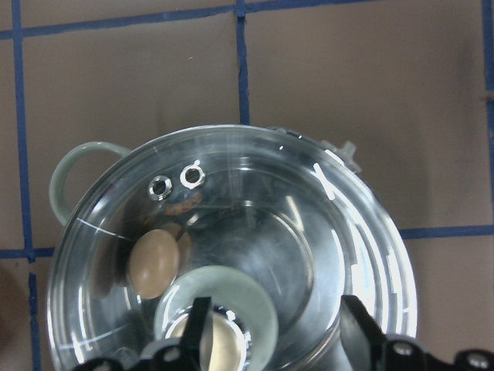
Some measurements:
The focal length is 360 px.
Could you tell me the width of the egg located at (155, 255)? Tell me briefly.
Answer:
1.6 inches, roughly.
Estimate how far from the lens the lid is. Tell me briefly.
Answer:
About 11.9 inches from the camera.
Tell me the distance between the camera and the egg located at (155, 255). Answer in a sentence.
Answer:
It's roughly 11.8 inches from the lens.
